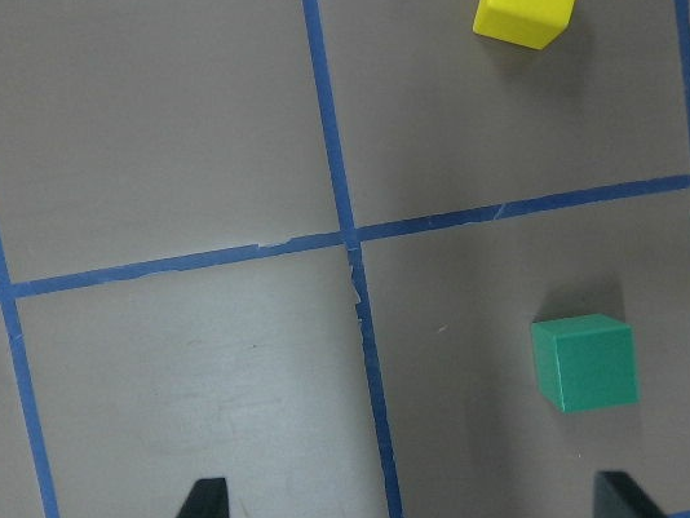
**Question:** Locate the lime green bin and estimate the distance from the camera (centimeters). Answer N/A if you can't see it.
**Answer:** N/A

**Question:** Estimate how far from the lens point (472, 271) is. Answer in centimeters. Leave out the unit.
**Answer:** 40.6

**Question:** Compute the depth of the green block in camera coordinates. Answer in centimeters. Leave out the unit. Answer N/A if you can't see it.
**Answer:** 35.6

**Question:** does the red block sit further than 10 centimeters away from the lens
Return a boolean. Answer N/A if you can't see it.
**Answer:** N/A

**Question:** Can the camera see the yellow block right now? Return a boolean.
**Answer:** true

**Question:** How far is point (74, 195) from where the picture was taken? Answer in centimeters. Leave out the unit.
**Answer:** 40.7

